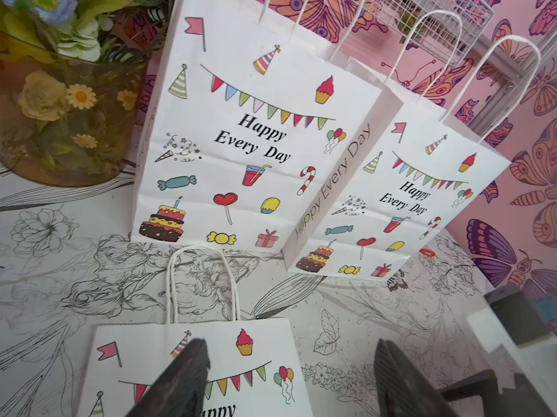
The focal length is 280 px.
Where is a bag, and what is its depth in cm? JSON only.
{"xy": [253, 113], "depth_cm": 28.1}
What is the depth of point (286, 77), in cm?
26.5
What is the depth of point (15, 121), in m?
0.302
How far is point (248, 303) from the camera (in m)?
0.356
